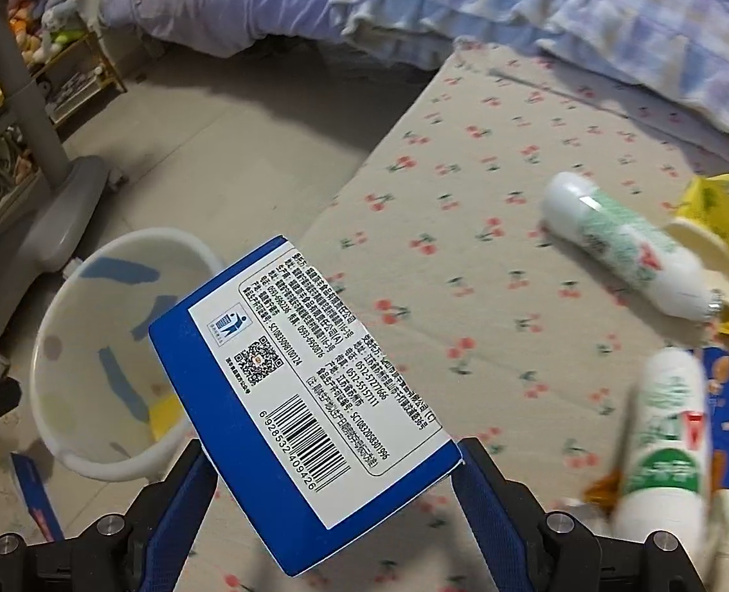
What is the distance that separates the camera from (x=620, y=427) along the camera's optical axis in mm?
154

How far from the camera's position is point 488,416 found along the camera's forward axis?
0.168 meters

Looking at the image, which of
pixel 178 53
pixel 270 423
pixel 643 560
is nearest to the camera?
pixel 643 560

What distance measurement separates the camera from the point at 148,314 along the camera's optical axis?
34.0 cm

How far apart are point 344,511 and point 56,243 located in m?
0.866

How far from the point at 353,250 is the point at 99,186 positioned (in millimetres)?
834

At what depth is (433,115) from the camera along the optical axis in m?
0.277

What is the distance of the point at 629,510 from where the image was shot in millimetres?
95

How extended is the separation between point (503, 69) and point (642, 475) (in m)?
0.321

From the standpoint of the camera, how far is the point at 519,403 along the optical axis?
6.62 inches

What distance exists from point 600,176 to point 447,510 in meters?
0.230

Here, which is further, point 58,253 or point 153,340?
point 58,253

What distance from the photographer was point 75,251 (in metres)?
0.755

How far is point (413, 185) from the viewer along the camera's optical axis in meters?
0.242

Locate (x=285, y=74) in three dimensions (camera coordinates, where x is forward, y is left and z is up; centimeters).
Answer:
(95.3, 20.3, 61.4)

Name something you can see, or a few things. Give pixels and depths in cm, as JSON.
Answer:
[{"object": "cherry-print mat", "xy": [463, 340], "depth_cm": 18.8}, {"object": "bin", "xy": [57, 340], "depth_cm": 25.1}]

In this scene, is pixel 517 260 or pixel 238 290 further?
pixel 517 260

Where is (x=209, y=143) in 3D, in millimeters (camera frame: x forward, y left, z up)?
(845, 359, 373)
